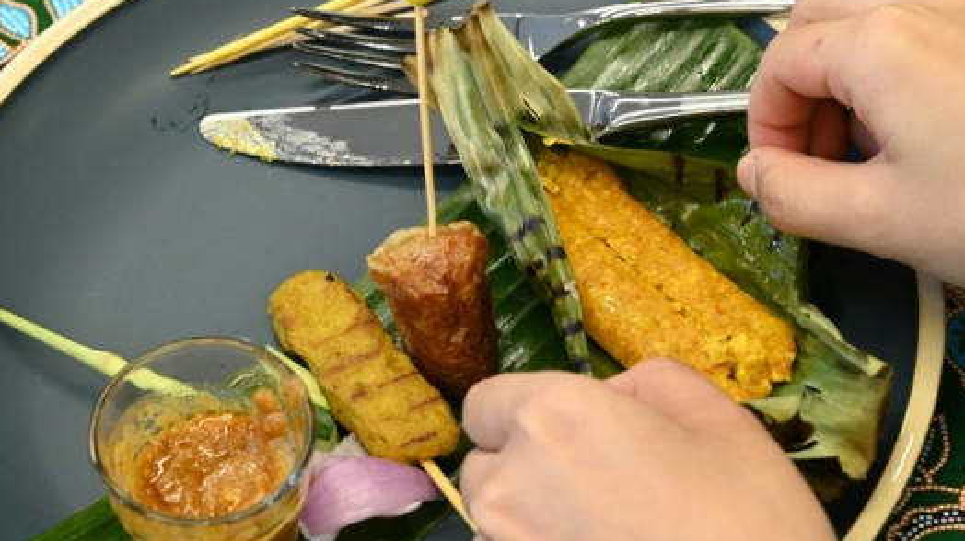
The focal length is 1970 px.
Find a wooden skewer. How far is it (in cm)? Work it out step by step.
Location: (426, 126)
Edges: (418, 6), (431, 236)
Size in pixels = √((431 − 418)² + (236 − 6)²) = 230 px
Physical size ≈ 5.7 cm
Depth = focal length × physical size ÷ size in pixels = 1970 × 5.7 ÷ 230 = 48.8 cm
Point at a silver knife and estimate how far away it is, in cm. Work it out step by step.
Location: (402, 127)
Edges: (207, 138), (748, 102)
Size in pixels = √((748 − 207)² + (138 − 102)²) = 542 px
Physical size ≈ 14.8 cm
Depth = focal length × physical size ÷ size in pixels = 1970 × 14.8 ÷ 542 = 53.8 cm
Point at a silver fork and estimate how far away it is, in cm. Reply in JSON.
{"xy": [569, 26], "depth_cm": 55.0}
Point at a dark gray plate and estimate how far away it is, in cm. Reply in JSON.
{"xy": [205, 260], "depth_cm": 52.5}
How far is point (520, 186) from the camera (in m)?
0.526
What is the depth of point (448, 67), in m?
0.538
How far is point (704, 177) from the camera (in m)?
0.523
